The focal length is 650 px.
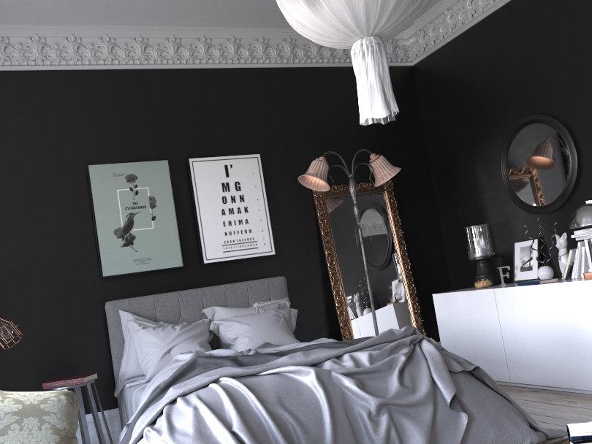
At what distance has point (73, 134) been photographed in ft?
19.8

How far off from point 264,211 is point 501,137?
247cm

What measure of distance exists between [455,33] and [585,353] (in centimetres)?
359

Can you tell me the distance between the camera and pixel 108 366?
5.82 metres

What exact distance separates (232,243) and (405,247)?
6.44 feet

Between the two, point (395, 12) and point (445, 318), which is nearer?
point (395, 12)

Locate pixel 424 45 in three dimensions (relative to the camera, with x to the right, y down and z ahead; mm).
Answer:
(1443, -1976, 7395)

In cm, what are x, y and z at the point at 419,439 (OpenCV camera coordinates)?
(69, 122, 363)

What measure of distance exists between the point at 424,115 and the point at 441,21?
1.05 m

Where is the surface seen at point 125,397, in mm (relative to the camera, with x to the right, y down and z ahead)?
(-1426, 1469, 5323)

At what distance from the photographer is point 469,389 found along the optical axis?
13.0 ft

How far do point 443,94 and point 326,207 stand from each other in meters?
1.84

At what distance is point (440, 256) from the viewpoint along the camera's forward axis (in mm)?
7462

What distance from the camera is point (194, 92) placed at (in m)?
6.58

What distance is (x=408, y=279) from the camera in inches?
279

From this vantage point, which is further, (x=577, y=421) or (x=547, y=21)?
(x=547, y=21)

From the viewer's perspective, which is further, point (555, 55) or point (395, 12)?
point (555, 55)

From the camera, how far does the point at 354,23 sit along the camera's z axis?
291 cm

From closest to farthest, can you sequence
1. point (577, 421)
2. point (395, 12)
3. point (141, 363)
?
1. point (395, 12)
2. point (577, 421)
3. point (141, 363)

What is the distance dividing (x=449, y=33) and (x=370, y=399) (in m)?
4.68

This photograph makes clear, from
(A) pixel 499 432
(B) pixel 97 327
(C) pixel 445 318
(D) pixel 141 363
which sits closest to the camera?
(A) pixel 499 432

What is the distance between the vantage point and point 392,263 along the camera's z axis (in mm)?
7069

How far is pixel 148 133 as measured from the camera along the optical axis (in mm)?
6313
